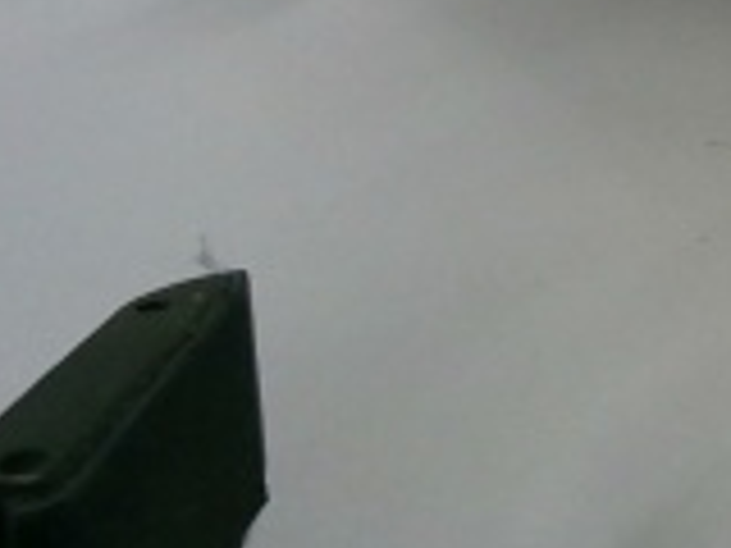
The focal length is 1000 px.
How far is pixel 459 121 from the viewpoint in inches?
9.09

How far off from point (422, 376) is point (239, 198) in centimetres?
6.1

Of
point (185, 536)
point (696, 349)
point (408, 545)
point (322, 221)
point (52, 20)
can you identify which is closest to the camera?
point (185, 536)

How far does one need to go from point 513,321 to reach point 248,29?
0.113 m

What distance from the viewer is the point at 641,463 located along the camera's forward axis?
0.170m

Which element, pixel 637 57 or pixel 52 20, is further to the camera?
pixel 52 20

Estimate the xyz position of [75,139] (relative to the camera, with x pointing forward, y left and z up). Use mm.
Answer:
(235, 62, 30)

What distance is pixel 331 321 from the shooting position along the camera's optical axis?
0.196 m

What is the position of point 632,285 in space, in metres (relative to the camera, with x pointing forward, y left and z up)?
(0.195, -0.054, -0.002)

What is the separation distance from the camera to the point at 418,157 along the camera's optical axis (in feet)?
0.736

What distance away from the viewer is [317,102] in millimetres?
239

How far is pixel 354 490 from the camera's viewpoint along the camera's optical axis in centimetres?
17.2

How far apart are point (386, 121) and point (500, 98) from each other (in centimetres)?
2.8

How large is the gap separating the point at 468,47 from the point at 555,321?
0.290 feet

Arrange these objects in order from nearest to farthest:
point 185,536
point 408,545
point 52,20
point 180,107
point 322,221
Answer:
1. point 185,536
2. point 408,545
3. point 322,221
4. point 180,107
5. point 52,20

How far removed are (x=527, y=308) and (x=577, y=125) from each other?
2.22 inches

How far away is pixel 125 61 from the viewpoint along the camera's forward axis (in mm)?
253

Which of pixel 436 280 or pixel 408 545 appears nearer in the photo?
pixel 408 545

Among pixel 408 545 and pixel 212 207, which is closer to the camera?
pixel 408 545

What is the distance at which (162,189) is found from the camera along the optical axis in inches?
8.77

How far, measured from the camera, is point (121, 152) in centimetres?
23.1

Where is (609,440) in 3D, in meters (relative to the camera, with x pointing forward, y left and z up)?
(0.173, -0.044, -0.030)
